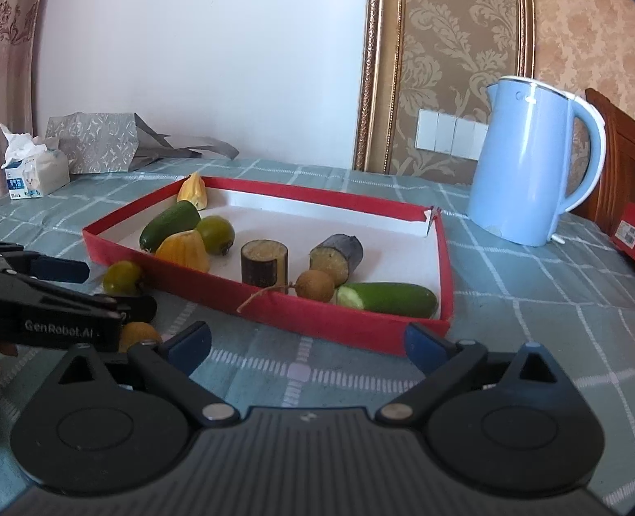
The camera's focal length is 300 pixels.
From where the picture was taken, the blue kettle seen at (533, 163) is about three hundred twenty-four millimetres away.
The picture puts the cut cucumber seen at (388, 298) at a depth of one hundred eighty-five millimetres.
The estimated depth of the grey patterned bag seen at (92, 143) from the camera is four hundred sixty-four millimetres.
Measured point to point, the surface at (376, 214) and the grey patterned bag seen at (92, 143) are five hundred sixty-nine millimetres apart.
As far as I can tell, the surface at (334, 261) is two hundred twenty-eight millimetres from the camera.
